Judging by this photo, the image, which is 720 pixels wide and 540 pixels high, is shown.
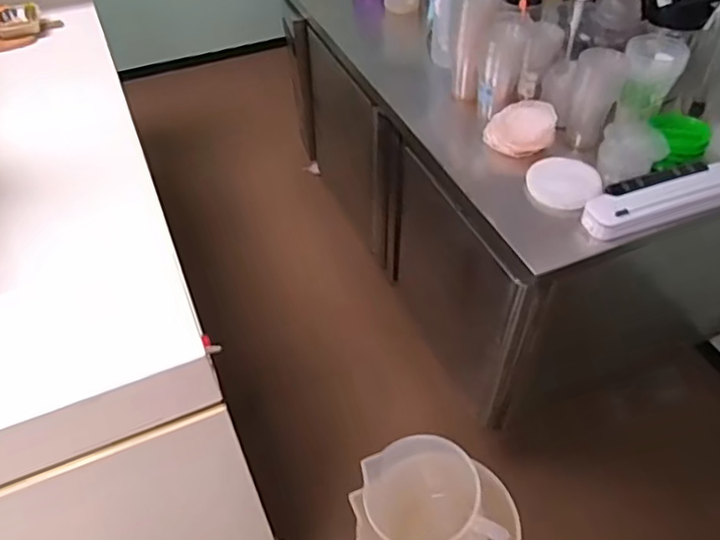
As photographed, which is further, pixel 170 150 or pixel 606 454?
pixel 170 150

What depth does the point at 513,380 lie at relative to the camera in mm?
1353

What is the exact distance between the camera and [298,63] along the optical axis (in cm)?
196.1

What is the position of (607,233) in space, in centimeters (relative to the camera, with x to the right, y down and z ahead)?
(44.7, -6.6, 107.0)

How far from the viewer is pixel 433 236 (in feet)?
4.689

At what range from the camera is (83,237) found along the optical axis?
3.854 ft

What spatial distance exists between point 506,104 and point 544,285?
43.7 centimetres

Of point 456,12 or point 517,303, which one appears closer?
point 517,303

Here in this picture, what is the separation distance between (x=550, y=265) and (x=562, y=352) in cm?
28.8

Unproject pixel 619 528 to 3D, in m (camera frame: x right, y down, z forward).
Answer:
(0.544, 0.543, 1.242)

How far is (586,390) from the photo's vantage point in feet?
4.147

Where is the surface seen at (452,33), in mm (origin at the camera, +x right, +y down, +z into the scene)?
(212, -542, 1354)

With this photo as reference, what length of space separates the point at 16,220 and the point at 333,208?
1.373 meters

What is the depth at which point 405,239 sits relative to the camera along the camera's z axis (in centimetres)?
160.2

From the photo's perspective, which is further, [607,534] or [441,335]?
[441,335]

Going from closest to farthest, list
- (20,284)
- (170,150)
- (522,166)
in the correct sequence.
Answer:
(20,284) → (522,166) → (170,150)

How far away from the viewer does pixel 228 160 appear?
8.394 feet

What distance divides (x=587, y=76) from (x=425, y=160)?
1.194ft

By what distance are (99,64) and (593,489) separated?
1618 millimetres

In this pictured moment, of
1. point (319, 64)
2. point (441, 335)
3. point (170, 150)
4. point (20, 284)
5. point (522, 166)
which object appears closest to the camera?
point (20, 284)

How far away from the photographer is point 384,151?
1546 mm

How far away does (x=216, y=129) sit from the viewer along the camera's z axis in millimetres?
2528

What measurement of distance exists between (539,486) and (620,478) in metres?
0.188
